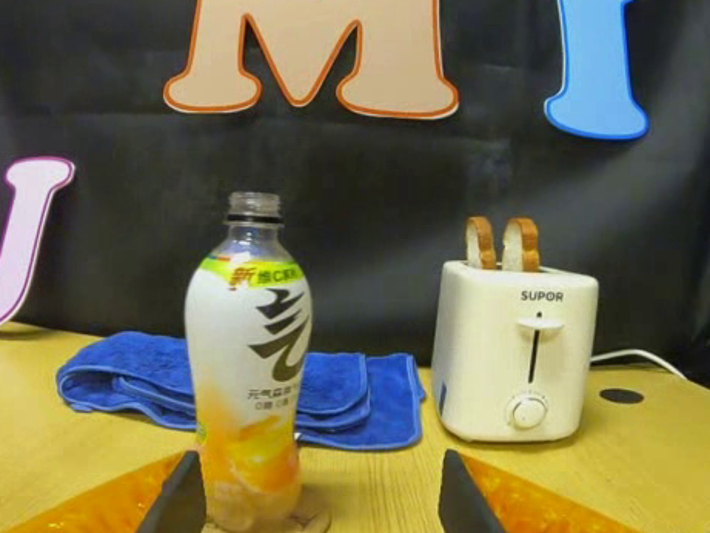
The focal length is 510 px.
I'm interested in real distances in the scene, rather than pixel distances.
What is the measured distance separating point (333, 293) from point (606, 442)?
39.5 centimetres

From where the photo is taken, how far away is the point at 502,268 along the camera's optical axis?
49.9 centimetres

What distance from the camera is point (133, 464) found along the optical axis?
31.8 cm

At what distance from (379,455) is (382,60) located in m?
0.518

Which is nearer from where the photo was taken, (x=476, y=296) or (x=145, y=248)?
(x=476, y=296)

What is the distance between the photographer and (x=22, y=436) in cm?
32.3

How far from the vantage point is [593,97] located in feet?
1.927

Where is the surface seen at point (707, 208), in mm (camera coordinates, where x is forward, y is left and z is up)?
(597, -531, 92)

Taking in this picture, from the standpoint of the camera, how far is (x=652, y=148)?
59.4 cm

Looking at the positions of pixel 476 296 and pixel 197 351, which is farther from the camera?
pixel 476 296

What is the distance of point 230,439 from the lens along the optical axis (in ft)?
0.751

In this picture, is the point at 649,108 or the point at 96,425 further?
the point at 649,108

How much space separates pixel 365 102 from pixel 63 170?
1.406 ft

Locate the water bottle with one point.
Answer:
(250, 367)

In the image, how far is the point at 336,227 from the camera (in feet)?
2.059

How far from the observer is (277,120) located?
23.50 inches

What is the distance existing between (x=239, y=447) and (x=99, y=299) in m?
0.518

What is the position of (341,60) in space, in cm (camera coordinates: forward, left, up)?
(58.2, 1.6, 29.9)
